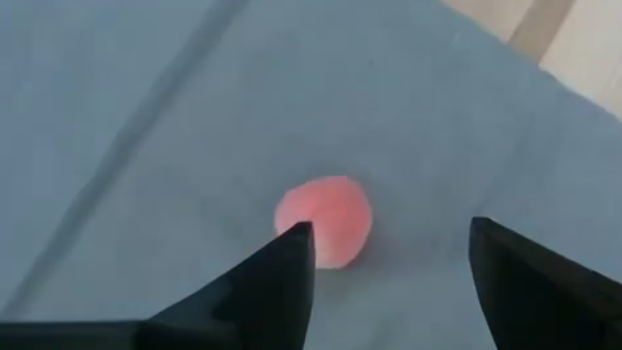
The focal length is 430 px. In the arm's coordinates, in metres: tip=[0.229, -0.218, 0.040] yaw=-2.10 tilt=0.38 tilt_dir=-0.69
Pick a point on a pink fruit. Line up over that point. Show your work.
Pink fruit: pixel (328, 203)
Going straight down, the gripper lands at: (369, 217)
Offset right in the picture ~ -0.016 m
Offset up in the picture ~ 0.006 m
Picture right, in the arm's axes = (cos(yaw), sin(yaw)) = (cos(-2.10), sin(-2.10)) = (-0.505, -0.863)
Picture up, in the arm's axes = (-sin(yaw), cos(yaw)) = (0.863, -0.505)
Move = offset right * picture right + offset up * picture up = -0.016 * (-0.505, -0.863) + 0.006 * (0.863, -0.505) = (0.013, 0.011) m
Target = tip + move = (0.229, -0.218) + (0.013, 0.011) = (0.242, -0.207) m
Length of the move = sqrt(0.013**2 + 0.011**2) = 0.017 m
Lined up before the move (within 0.02 m)? 0.017 < 0.02, so yes
